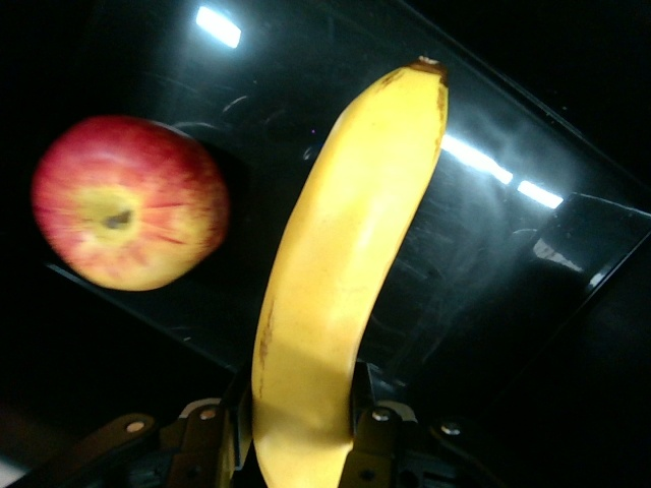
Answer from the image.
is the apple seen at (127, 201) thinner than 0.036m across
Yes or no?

No

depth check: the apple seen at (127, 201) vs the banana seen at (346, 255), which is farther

The apple

